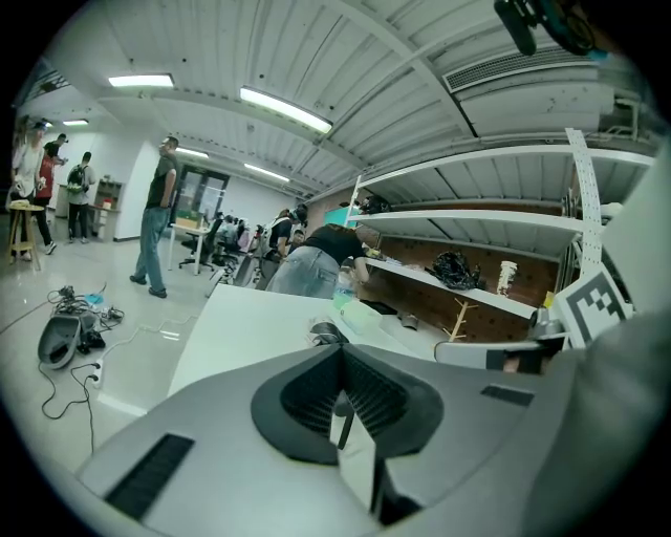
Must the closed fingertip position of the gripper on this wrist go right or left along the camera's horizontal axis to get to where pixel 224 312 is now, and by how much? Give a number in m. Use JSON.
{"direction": "left", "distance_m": 0.309}

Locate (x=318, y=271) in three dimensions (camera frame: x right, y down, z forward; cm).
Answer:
(-10.4, 2.0, 86.6)

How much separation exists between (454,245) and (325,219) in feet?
7.09

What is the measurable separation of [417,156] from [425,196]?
0.75m

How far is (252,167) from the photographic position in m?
3.46

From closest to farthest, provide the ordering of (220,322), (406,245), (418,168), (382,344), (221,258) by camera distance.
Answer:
(220,322) → (382,344) → (418,168) → (406,245) → (221,258)

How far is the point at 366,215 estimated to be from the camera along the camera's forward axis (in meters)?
1.51

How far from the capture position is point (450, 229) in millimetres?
1084

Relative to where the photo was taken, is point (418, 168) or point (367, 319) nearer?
point (367, 319)

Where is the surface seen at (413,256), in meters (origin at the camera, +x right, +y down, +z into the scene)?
(0.859, -0.124, 1.673)

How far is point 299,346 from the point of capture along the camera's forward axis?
348mm

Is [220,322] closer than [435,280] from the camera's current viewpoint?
Yes

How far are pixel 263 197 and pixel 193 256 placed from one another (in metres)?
3.07

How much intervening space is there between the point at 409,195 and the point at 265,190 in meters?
4.71

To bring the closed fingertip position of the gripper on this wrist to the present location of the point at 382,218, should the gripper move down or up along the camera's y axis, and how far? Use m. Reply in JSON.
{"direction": "up", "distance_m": 0.489}

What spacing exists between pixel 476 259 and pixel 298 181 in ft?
15.02

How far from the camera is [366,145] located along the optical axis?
226.4 cm

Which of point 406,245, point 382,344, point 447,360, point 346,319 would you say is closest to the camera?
point 447,360

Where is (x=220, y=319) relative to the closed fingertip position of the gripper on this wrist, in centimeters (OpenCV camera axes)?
(-29.5, 7.5, 22.0)

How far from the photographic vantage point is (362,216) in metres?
1.57

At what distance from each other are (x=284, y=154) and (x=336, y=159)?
127.1 centimetres

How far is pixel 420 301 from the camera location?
4.893 feet

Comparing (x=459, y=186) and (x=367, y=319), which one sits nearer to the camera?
(x=367, y=319)

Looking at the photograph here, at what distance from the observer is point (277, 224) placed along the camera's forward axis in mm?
1634

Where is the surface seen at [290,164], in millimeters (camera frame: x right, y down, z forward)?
(-1191, -2679, 3591)

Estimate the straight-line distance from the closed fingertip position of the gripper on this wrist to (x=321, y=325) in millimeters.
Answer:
267

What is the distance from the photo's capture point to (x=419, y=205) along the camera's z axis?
1663mm
